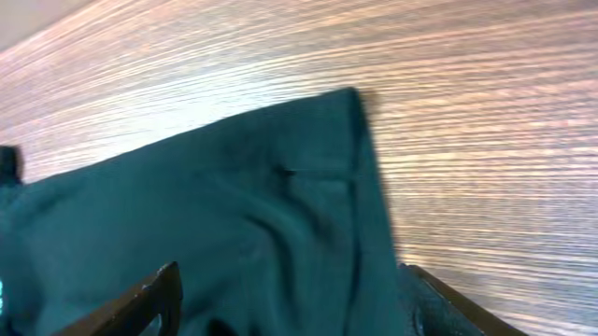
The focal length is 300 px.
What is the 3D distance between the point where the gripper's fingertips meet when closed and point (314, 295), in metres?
0.08

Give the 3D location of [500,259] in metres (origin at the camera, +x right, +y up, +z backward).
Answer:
(0.090, -0.041, -0.132)

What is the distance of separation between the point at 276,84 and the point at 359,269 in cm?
11.8

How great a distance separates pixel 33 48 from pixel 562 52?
0.45 meters

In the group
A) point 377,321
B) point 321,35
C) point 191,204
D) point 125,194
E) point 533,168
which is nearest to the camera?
point 533,168

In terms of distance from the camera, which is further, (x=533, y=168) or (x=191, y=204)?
(x=191, y=204)

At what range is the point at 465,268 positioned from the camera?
138 millimetres

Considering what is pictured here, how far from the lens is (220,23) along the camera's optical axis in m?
0.21

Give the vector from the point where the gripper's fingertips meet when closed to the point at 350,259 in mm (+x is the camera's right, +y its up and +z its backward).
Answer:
(29, -14, -66)

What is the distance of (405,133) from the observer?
0.499ft

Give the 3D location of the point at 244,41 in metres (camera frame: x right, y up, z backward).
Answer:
(-0.034, 0.083, -0.199)

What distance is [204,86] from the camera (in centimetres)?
21.4

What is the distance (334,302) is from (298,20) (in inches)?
6.47

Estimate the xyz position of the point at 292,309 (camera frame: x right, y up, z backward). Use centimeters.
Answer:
(-0.2, -8.3, -17.5)

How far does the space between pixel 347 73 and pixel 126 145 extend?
0.627 ft

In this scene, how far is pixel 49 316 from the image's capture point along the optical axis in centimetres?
29.0

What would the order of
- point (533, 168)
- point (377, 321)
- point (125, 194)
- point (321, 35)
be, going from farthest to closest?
point (125, 194) → point (321, 35) → point (377, 321) → point (533, 168)

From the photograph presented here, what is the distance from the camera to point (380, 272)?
0.15 m

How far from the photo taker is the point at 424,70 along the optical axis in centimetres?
14.9

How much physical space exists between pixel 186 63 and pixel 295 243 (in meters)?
0.15

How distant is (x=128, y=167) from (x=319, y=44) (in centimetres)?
18.0

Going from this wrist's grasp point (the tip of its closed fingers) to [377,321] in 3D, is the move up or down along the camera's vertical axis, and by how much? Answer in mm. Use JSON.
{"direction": "down", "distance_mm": 44}

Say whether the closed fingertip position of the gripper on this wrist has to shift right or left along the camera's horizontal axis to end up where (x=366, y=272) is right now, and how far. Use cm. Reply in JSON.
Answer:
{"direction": "right", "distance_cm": 3.7}

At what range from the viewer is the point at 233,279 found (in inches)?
7.62

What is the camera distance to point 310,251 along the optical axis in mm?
171

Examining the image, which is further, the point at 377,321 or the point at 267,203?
the point at 267,203

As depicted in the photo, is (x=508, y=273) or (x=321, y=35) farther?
(x=321, y=35)
